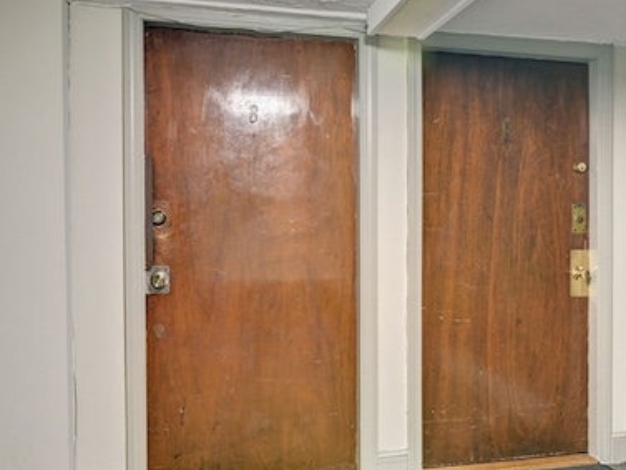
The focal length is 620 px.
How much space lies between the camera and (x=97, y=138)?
8.75 feet

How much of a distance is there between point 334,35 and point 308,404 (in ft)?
5.66

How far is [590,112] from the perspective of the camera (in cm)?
312

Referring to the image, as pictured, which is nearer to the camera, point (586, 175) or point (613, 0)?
point (613, 0)

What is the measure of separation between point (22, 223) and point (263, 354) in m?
1.14

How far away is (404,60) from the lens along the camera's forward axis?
2878 mm

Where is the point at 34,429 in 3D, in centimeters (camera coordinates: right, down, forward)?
(-111, 78, 260)

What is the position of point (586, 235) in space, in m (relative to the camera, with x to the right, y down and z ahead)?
(1.44, 0.00, 3.13)

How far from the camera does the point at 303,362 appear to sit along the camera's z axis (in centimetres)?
293

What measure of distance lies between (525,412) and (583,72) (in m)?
1.80

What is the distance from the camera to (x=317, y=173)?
9.57ft

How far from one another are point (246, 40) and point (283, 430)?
1812mm

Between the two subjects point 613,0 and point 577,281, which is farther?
point 577,281

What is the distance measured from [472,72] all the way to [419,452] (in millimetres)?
1880

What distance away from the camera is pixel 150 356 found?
2821 millimetres

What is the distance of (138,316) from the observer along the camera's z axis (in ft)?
8.96

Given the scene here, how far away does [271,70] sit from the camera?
2.88m

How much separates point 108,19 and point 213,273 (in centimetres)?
115

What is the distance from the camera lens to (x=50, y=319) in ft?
8.53

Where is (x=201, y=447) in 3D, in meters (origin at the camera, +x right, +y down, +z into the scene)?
(-0.50, 0.97, 2.88)
